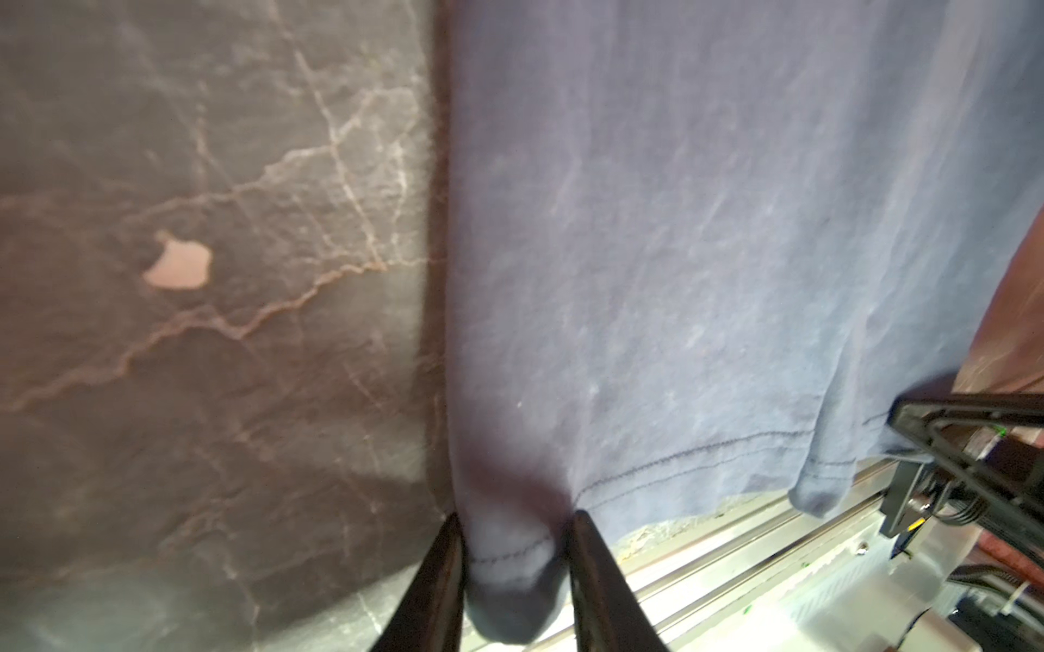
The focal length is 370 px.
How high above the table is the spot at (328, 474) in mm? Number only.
0

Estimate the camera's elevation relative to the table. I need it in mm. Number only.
74

